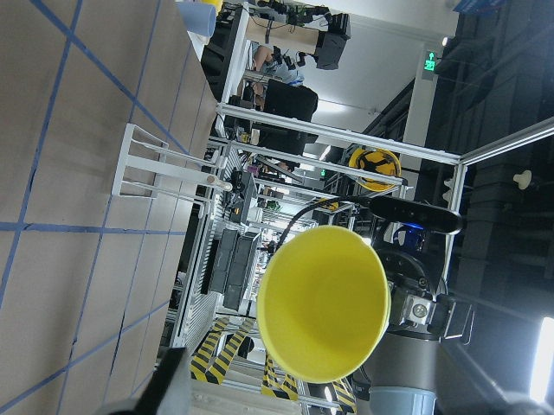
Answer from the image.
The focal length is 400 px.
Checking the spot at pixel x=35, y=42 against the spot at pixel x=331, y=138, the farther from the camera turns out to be the spot at pixel x=331, y=138.
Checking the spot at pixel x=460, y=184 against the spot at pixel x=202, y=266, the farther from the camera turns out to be the spot at pixel x=202, y=266.
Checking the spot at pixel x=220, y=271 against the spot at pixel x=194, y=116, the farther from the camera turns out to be the spot at pixel x=220, y=271.
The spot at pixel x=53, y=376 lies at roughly 0.64 m from the camera.
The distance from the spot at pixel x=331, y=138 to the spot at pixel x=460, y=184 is 0.50 m.
